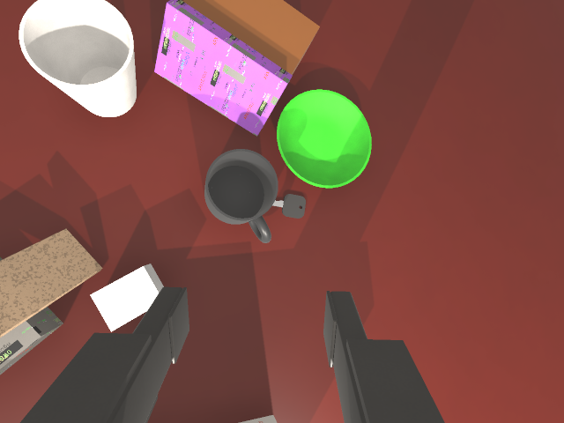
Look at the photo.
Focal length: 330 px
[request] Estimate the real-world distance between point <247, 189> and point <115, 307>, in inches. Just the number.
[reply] 7.0
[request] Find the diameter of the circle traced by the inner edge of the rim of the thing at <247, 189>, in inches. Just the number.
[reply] 2.6
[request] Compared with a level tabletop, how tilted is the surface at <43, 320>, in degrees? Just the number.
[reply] 90
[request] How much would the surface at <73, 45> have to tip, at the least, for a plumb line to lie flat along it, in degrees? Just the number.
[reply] 8
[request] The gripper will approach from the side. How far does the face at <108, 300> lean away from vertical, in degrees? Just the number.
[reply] 90
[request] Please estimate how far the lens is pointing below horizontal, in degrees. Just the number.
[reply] 74
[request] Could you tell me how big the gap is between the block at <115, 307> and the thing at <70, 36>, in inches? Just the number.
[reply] 6.1
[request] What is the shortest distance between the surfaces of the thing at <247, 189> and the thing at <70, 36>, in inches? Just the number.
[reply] 4.0
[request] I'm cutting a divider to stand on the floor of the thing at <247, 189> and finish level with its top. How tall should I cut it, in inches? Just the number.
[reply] 2.3
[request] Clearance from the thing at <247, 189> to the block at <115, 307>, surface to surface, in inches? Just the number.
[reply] 3.3
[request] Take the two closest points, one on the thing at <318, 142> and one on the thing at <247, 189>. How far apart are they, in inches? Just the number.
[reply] 1.1
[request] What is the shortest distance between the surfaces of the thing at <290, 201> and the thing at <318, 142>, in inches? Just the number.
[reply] 0.8
